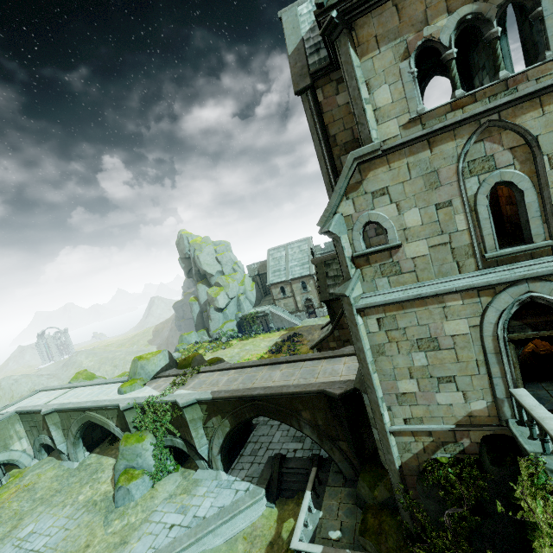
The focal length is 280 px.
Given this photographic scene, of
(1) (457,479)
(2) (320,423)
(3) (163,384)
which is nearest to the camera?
(1) (457,479)

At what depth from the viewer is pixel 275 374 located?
16.5 m

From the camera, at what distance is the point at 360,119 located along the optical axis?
839 cm

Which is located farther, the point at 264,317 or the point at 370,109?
the point at 264,317

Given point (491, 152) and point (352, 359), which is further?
point (352, 359)

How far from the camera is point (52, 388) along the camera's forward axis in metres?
27.7

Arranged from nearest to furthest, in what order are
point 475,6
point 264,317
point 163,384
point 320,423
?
point 475,6
point 320,423
point 163,384
point 264,317

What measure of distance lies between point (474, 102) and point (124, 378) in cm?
2818

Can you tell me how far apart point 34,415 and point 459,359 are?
103ft

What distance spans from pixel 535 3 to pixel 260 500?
2089 centimetres

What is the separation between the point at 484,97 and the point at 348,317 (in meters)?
7.19

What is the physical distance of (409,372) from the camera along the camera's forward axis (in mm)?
9141

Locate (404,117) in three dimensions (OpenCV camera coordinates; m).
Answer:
(3.71, -4.61, 7.99)

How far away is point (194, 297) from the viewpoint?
184 feet

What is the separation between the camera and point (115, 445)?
2309 cm

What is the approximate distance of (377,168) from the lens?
8.51m

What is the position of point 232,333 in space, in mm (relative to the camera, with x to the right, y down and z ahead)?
(-7812, 10287, 49500)

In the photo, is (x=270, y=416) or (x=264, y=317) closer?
(x=270, y=416)

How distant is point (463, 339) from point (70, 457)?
2912cm

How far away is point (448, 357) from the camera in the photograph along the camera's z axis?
862cm

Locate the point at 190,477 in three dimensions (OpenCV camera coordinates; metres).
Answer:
(-5.30, 12.39, 17.05)

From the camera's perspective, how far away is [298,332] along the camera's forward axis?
40.7 m

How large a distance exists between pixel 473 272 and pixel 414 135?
170 inches
